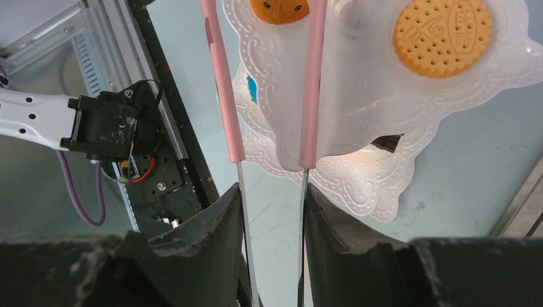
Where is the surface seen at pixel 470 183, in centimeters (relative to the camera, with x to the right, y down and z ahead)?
(26.7, 4.1, 36.9)

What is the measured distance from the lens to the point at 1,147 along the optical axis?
53.9 centimetres

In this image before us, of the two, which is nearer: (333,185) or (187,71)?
(333,185)

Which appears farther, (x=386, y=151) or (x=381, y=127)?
(x=386, y=151)

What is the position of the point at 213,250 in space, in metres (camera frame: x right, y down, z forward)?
(-0.016, 0.026, 0.075)

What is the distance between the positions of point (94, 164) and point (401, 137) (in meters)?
0.50

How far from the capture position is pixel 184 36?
1.559 feet

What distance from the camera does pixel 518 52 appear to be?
0.14 metres

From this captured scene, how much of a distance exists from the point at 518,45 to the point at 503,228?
31.7cm

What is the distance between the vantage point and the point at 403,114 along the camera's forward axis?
0.15 meters

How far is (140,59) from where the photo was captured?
48.6cm

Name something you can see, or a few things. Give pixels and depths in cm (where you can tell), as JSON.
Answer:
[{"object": "orange round biscuit", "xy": [443, 37], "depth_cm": 14.4}, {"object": "small orange pastry", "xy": [279, 9]}, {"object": "white three-tier stand", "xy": [384, 185]}]

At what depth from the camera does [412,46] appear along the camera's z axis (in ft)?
0.48

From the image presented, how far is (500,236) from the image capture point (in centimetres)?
35.5

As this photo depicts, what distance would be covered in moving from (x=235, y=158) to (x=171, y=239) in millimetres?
57

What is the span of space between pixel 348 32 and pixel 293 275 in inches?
13.88

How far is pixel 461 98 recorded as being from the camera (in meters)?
0.14
